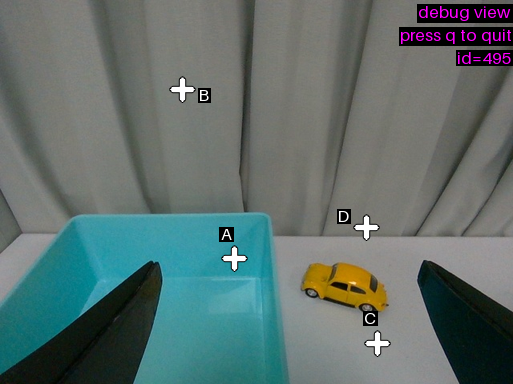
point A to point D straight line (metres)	0.225
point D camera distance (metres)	0.509
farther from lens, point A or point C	point A
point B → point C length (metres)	0.370
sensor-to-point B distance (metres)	0.374
